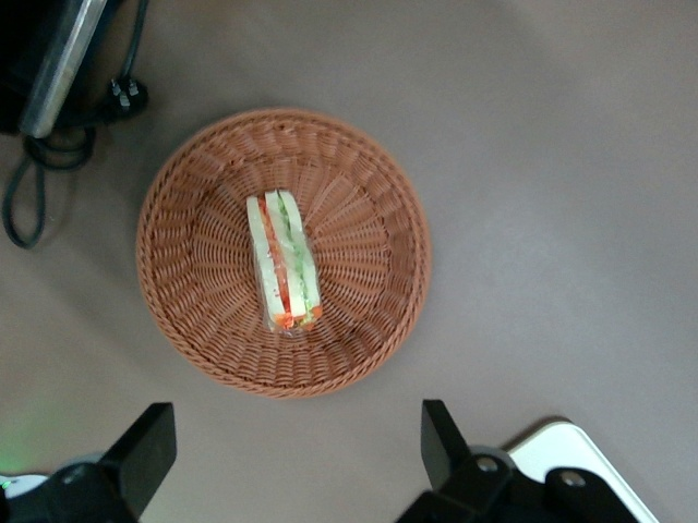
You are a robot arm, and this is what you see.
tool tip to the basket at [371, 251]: 30.9 centimetres.
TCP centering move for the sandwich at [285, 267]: 5.1 centimetres to the left; 1.1 centimetres up.
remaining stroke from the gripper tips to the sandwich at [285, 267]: 24.8 centimetres.
